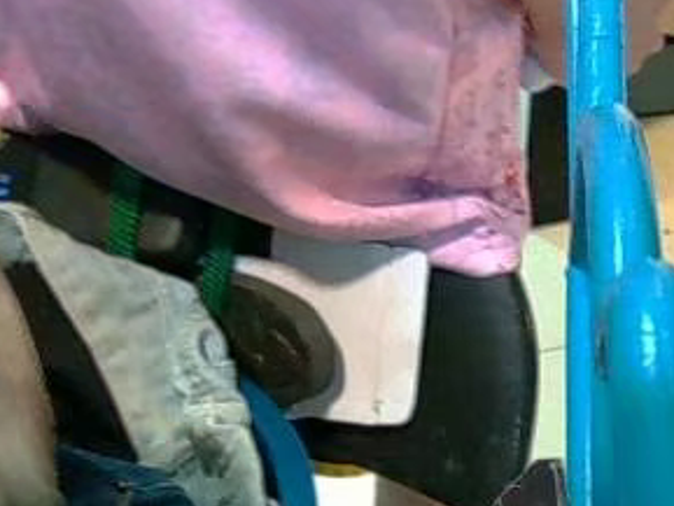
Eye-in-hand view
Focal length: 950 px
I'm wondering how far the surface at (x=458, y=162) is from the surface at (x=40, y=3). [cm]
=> Roughly 18 cm
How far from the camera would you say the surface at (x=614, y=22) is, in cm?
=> Roughly 10 cm
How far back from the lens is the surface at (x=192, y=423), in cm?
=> Roughly 39 cm
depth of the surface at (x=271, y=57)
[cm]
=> Roughly 38 cm
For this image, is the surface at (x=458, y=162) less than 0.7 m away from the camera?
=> Yes
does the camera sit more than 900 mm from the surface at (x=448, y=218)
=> No
